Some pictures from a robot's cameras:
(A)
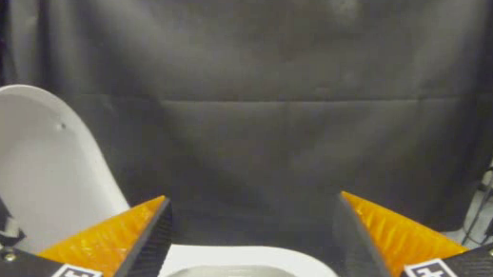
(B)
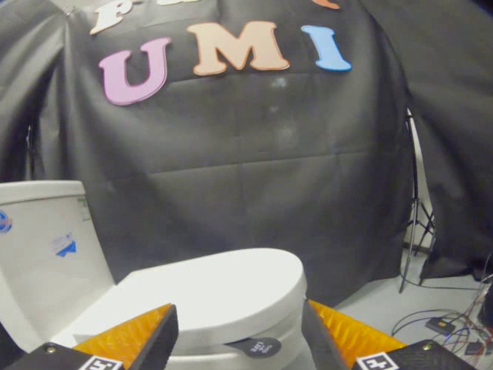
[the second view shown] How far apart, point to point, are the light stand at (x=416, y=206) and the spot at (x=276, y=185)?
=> About 75.1 cm, straight-line.
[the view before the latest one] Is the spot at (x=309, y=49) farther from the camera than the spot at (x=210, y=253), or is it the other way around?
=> The spot at (x=309, y=49) is more distant.
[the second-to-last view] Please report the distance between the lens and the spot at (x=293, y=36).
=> Looks like 71.1 cm.
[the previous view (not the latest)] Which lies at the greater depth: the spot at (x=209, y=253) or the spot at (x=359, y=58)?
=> The more distant is the spot at (x=359, y=58).
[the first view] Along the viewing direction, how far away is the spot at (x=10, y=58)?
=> The spot at (x=10, y=58) sits about 66.9 cm away.
